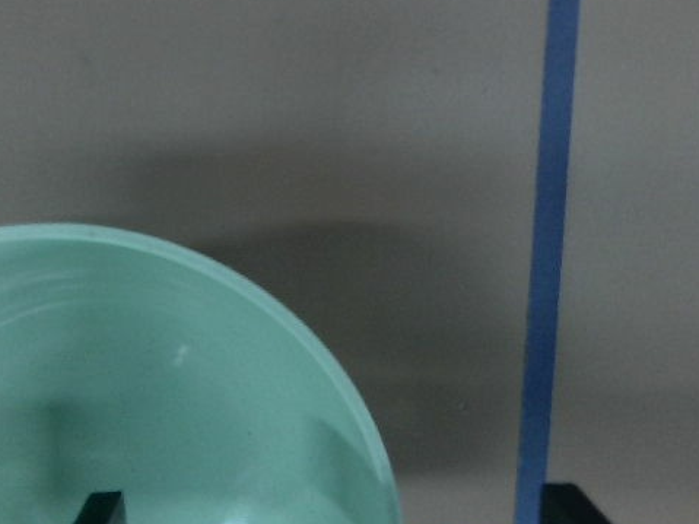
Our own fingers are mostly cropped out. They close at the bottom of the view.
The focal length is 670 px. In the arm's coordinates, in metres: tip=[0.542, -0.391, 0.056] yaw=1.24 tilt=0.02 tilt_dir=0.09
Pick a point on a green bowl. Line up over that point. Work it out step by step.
Green bowl: at (13, 371)
Going straight down, the gripper lands at: (320, 460)
Gap right in the image ≈ -0.087 m
Gap up in the image ≈ 0.023 m
Image right, in the arm's axes = (cos(yaw), sin(yaw)) = (cos(1.24), sin(1.24)) = (0.325, 0.946)
Image up, in the arm's axes = (-sin(yaw), cos(yaw)) = (-0.946, 0.325)
Move = gap right × image right + gap up × image up = -0.087 × (0.325, 0.946) + 0.023 × (-0.946, 0.325) = (-0.050, -0.075) m
Target = tip + move = (0.542, -0.391) + (-0.050, -0.075) = (0.492, -0.466) m
Length of the move = √((-0.050)² + (-0.075)²) = 0.090 m
Already lined up (within 0.02 m)? 0.090 ≥ 0.02, so no
